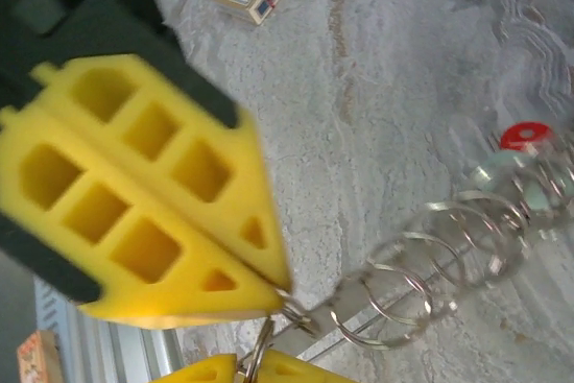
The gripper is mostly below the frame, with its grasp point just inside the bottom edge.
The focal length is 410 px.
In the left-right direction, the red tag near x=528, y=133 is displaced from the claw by 136 millimetres to the right.
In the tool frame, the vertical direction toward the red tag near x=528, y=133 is up.
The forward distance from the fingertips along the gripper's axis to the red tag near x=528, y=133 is 121 millimetres.
